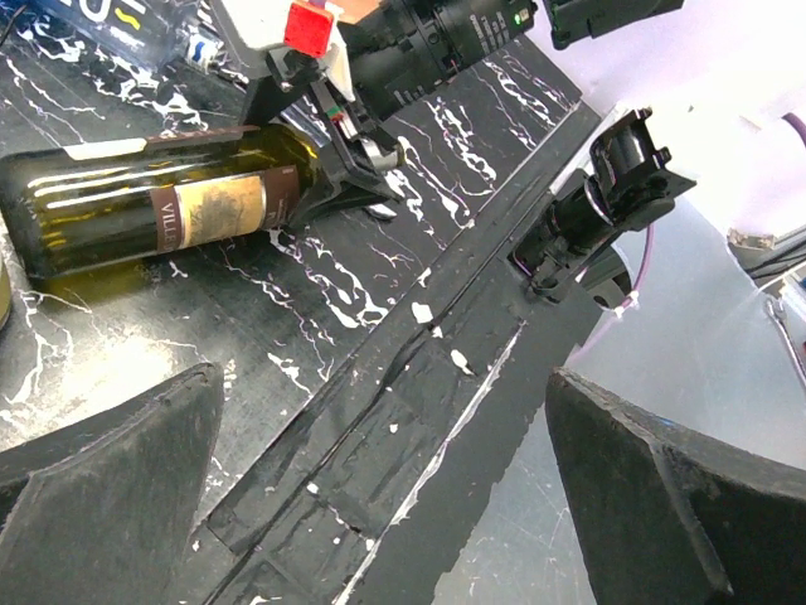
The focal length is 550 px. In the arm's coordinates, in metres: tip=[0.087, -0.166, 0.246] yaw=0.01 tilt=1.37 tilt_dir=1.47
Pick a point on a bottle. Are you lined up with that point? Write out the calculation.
Bottle: at (120, 201)
Spot straight below the gripper: (210, 488)
Gap right in the picture ≈ -0.086 m
Gap up in the picture ≈ 0.142 m
Picture right, in the arm's axes = (cos(yaw), sin(yaw)) = (cos(0.01), sin(0.01)) = (1.000, 0.010)
Picture up, in the arm's axes = (-sin(yaw), cos(yaw)) = (-0.010, 1.000)
Move = gap right · picture right + gap up · picture up = -0.086 · (1.000, 0.010) + 0.142 · (-0.010, 1.000) = (-0.087, 0.141) m
Goal = tip + move = (0.087, -0.166) + (-0.087, 0.141) = (0.000, -0.025) m
Distance to move = √((-0.087)² + 0.141²) = 0.166 m
Lined up (within 0.02 m)? 0.166 ≥ 0.02, so no
